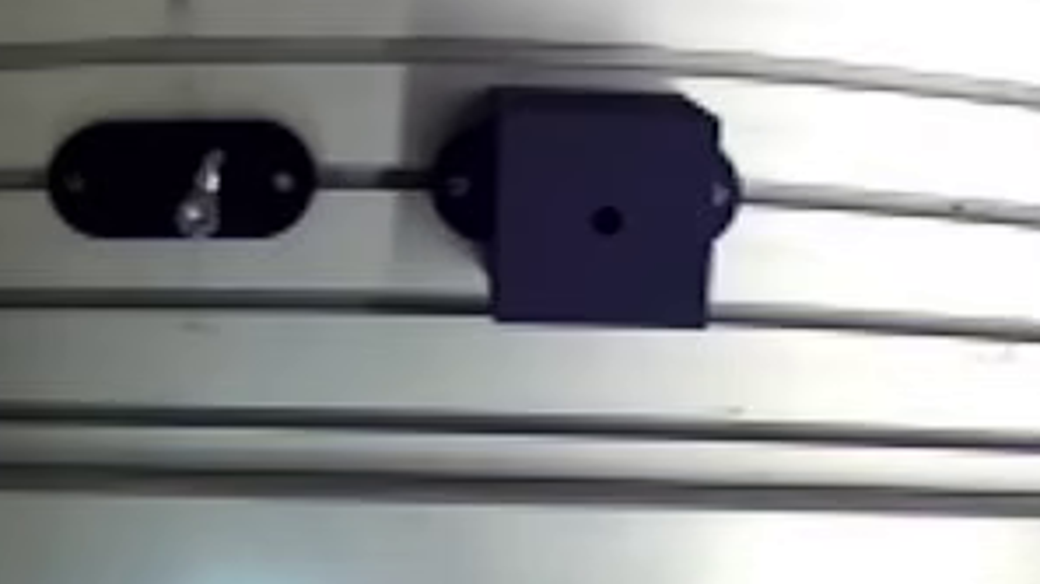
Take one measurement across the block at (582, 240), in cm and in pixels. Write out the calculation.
Real size ≈ 8.0 cm
Endpoints: (579, 322), (588, 91)
Apparent size = √((588 − 579)² + (322 − 91)²) = 231 px
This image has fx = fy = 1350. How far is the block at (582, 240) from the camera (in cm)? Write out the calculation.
Depth = focal length × real size ÷ apparent size = 1350 × 8.0 ÷ 231 = 46.8 cm
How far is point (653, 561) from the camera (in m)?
0.561
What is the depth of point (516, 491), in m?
0.555
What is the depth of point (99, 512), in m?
0.553
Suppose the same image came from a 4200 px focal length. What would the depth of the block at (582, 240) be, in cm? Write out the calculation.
Depth = focal length × real size ÷ apparent size = 4200 × 8.0 ÷ 231 = 145.5 cm
